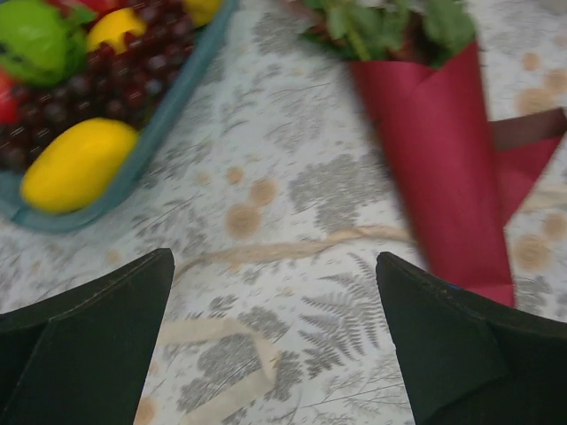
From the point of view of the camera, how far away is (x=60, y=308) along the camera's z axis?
0.082m

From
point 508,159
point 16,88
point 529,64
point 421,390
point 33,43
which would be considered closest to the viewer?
point 421,390

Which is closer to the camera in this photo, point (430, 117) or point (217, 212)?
point (430, 117)

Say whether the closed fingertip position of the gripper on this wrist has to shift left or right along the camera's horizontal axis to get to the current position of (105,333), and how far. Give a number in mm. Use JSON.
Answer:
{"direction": "left", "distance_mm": 44}

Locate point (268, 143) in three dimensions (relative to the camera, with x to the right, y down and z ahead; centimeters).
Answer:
(-0.9, -8.4, 40.8)

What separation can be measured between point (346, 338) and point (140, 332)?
12.21 inches

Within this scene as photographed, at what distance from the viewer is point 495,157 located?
1.227 feet

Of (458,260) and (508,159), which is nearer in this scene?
(458,260)

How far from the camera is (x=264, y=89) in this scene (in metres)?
0.415

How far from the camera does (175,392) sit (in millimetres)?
384

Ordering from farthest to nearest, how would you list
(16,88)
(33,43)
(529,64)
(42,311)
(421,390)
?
1. (529,64)
2. (16,88)
3. (33,43)
4. (421,390)
5. (42,311)

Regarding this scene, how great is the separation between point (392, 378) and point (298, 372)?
10.3cm

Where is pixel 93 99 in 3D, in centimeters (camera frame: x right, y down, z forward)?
(-18.3, -11.6, 34.4)

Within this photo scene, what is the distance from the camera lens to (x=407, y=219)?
0.393 m

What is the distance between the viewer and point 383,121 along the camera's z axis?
0.365 m

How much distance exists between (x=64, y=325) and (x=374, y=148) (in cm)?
37.9

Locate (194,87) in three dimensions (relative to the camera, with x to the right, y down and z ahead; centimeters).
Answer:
(-9.9, -15.5, 41.8)

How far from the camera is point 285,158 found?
15.97 inches

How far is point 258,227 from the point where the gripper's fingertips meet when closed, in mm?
250

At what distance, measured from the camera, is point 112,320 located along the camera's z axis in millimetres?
96

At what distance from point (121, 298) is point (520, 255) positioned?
42.8cm

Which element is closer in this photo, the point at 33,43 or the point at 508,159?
the point at 33,43

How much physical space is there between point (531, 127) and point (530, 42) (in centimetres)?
10.9

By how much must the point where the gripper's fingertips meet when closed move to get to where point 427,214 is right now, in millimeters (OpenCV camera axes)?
(157, -19, 208)

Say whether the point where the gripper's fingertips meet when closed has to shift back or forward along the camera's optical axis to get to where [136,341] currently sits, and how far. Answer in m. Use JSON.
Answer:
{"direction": "back", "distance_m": 0.037}

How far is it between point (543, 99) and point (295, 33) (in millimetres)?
303

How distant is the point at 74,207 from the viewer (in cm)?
33.7
